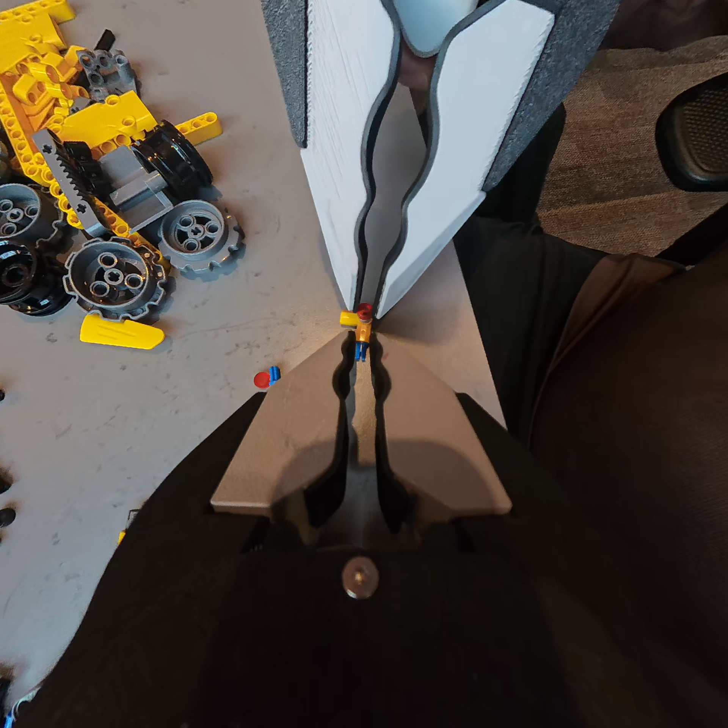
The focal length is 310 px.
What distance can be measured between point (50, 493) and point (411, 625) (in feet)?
0.565

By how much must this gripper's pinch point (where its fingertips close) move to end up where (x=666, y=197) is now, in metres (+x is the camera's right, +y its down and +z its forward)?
(0.982, -0.526, 0.841)

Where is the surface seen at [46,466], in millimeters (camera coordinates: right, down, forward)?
(-143, 46, 137)

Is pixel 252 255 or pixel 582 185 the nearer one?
pixel 252 255

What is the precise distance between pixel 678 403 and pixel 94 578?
0.277 metres

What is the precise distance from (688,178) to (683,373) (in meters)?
0.141

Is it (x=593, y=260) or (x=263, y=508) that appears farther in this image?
(x=593, y=260)

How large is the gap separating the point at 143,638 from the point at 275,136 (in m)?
0.221

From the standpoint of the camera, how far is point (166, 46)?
19.1 cm

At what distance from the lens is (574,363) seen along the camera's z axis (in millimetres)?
225

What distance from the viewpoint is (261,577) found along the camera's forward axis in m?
0.050

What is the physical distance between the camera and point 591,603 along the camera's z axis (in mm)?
50

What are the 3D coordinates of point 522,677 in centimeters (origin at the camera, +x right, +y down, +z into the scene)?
(2.1, 4.1, 4.0)

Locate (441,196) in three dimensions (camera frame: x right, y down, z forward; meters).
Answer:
(0.026, -0.057, 0.104)

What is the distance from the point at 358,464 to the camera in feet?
0.467

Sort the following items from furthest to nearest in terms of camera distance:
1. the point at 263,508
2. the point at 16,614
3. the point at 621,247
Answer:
the point at 621,247 > the point at 16,614 > the point at 263,508

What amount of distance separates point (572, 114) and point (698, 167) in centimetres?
124.5

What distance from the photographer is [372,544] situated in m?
0.135

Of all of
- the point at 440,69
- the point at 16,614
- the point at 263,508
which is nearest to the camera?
the point at 263,508

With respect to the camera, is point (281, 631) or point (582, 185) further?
point (582, 185)

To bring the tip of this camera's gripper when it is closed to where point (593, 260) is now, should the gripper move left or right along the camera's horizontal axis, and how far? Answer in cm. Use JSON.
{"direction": "right", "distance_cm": 20.4}

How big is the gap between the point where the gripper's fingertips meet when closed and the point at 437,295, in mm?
45

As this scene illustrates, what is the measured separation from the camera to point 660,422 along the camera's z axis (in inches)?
6.06

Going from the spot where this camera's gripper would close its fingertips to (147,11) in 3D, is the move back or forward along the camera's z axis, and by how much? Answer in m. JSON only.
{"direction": "forward", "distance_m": 0.044}

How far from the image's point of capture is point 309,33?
86 millimetres

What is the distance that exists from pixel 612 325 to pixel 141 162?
1.002ft

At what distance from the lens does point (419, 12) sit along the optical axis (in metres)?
0.097
